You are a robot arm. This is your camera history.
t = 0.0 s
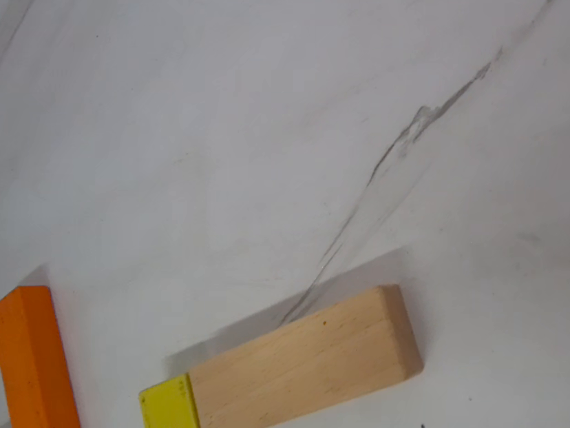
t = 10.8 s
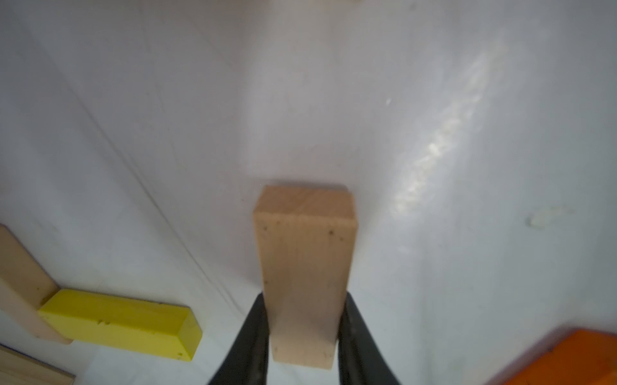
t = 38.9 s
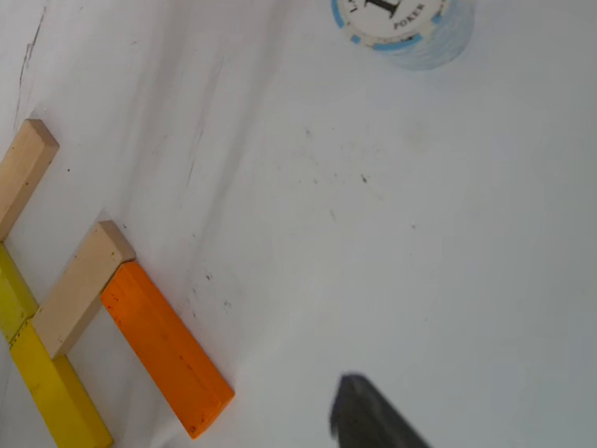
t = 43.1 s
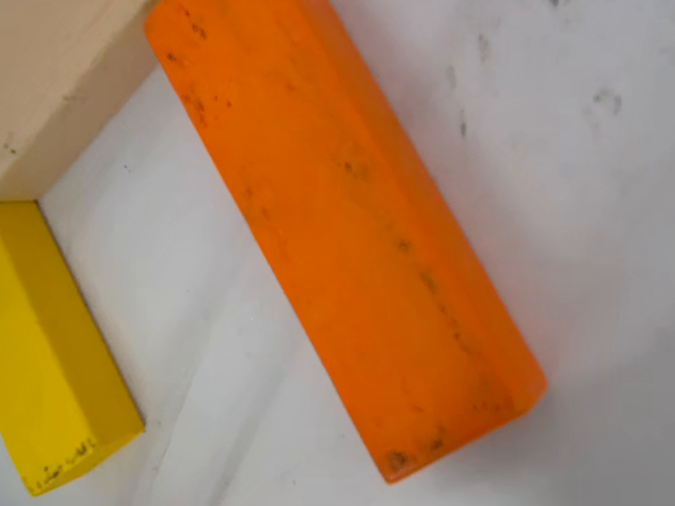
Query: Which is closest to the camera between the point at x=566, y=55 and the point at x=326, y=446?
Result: The point at x=566, y=55.
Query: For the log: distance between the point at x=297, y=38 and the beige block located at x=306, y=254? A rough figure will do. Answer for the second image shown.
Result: About 5 cm.
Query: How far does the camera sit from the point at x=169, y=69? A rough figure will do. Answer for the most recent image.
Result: About 12 cm.
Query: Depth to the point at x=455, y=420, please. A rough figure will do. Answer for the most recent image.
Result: About 10 cm.
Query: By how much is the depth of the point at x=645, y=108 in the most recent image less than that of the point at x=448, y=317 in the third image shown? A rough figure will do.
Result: 17 cm.
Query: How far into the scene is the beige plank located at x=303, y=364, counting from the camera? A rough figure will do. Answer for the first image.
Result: About 15 cm.
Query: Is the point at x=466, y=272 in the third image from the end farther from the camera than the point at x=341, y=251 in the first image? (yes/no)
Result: No.
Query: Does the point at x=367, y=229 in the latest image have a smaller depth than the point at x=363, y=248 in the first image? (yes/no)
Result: Yes.
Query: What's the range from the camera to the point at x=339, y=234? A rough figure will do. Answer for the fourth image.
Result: About 11 cm.
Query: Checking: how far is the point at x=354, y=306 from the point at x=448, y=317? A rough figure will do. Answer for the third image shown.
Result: About 4 cm.
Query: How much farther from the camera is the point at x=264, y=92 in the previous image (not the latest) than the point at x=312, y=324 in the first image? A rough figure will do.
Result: 13 cm.
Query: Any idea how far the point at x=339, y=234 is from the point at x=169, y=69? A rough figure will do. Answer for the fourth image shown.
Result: About 4 cm.
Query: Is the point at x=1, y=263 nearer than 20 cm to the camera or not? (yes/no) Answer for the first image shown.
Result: No.
